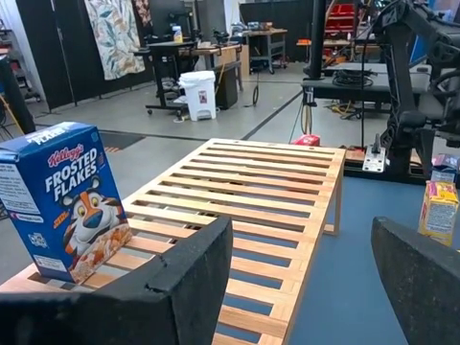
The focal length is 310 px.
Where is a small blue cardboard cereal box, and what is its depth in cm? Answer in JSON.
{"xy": [47, 169], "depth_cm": 23.2}
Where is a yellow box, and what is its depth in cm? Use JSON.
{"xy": [441, 200], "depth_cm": 45.6}
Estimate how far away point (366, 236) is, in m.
0.582
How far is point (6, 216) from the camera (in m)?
2.202
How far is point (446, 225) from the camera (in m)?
0.464
